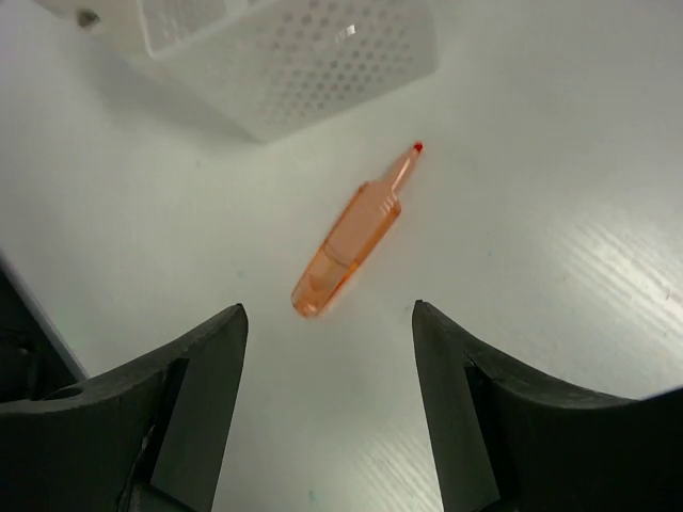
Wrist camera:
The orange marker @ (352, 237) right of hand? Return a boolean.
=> True
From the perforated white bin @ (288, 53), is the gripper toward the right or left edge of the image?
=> Right
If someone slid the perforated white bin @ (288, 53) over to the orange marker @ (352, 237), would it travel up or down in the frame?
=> Down
